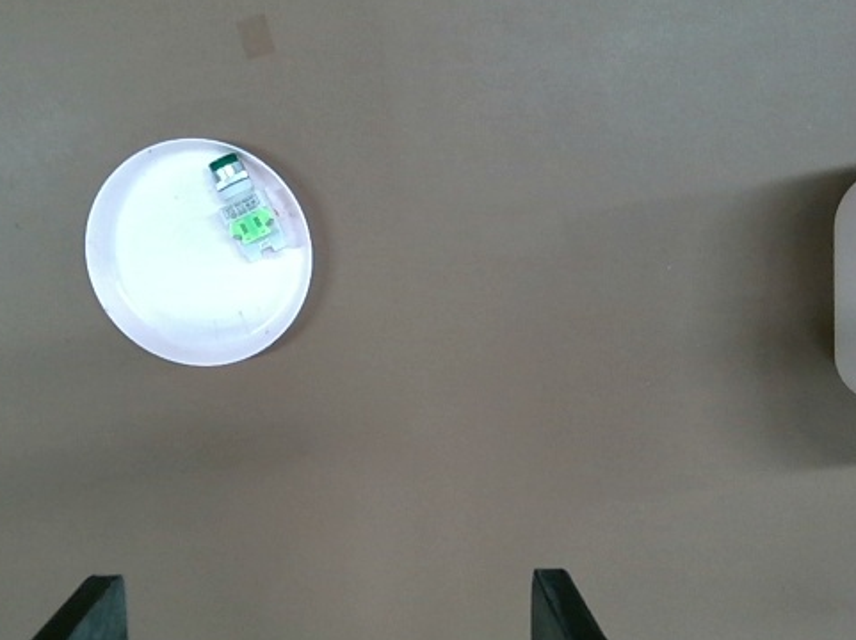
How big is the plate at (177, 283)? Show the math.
Physical size ~ 18.5 cm
Edges: (198, 139), (198, 365)
Size in pixels = 365 - 139 = 226 px
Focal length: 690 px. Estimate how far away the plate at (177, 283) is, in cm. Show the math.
Distance = focal length * physical size / size in pixels = 690 * 18.5 / 226 = 56.5 cm
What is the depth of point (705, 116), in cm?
53.9
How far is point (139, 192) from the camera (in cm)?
56.0
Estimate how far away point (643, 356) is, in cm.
58.4
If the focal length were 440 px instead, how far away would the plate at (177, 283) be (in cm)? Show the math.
Distance = focal length * physical size / size in pixels = 440 * 18.5 / 226 = 36.0 cm
